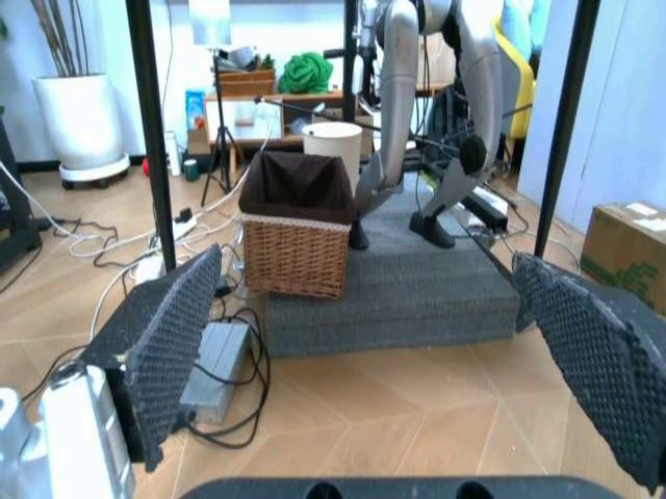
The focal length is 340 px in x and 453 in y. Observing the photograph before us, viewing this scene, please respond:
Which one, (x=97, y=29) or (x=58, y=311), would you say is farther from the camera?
(x=97, y=29)

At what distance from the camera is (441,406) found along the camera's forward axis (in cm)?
87.5

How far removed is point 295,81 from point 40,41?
170.5 centimetres

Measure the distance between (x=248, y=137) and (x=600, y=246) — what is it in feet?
6.36

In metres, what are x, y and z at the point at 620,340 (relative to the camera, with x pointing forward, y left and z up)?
(0.088, -0.076, -0.018)

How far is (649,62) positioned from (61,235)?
2.63 meters

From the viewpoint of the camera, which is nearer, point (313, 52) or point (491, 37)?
point (491, 37)

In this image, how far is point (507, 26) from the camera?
225.2 centimetres

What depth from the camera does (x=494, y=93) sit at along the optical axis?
3.250 feet

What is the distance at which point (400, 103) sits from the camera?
946mm

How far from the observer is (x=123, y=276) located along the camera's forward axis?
135.9 cm

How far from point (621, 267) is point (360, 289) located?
3.155ft

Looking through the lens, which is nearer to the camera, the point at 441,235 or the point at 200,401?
the point at 200,401

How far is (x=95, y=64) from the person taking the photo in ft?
7.48

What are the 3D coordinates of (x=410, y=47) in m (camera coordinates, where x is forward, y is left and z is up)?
(0.909, -0.215, 0.409)

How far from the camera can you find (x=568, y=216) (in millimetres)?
1705

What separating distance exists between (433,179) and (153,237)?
1.49 meters

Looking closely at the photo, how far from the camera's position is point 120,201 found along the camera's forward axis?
1.97m

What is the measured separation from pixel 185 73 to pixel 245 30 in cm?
47.8

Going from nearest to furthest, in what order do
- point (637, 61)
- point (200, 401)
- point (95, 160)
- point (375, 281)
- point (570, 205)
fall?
point (200, 401)
point (375, 281)
point (637, 61)
point (570, 205)
point (95, 160)

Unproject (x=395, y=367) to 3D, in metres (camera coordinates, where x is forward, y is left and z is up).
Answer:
(0.977, -0.189, -0.258)

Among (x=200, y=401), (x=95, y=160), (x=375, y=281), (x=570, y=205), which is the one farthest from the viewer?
(x=95, y=160)

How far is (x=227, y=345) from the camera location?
3.192ft
